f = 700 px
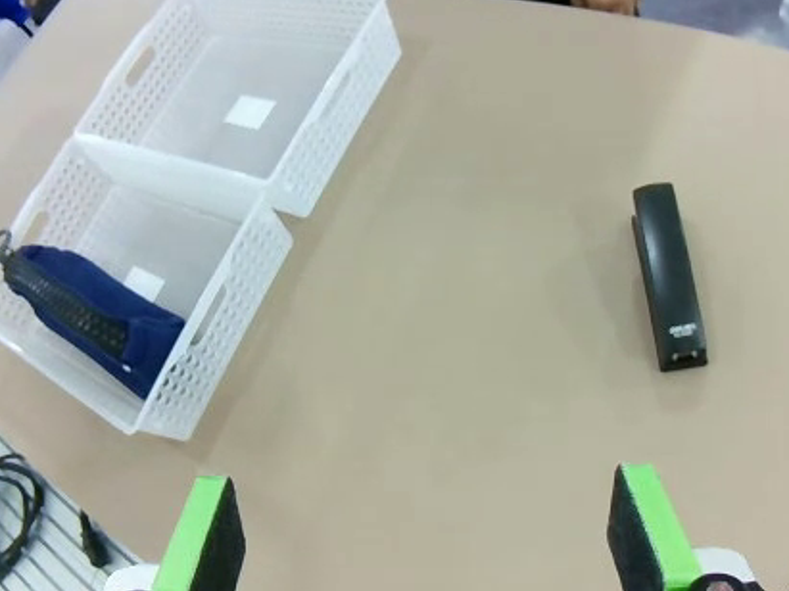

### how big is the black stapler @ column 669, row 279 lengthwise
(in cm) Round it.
roughly 12 cm

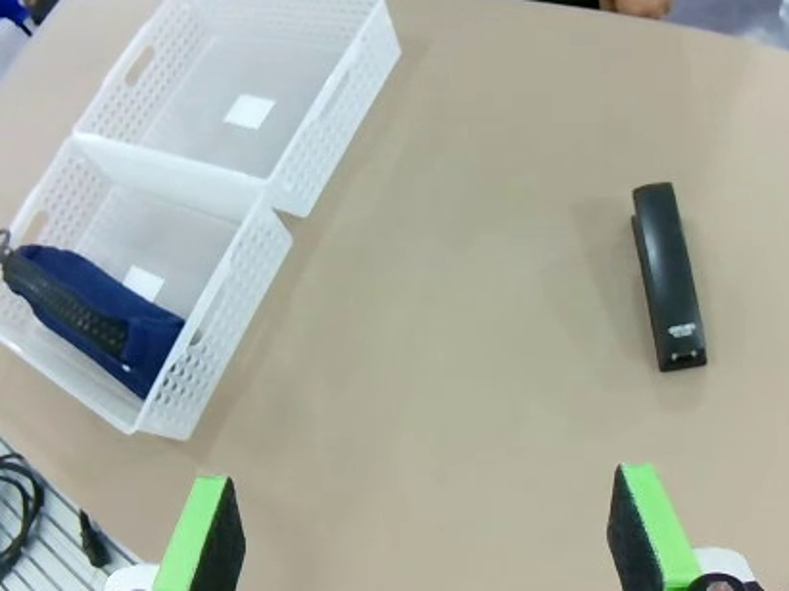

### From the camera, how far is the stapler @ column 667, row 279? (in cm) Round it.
roughly 42 cm

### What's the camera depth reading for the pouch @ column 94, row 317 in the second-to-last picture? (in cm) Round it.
roughly 51 cm

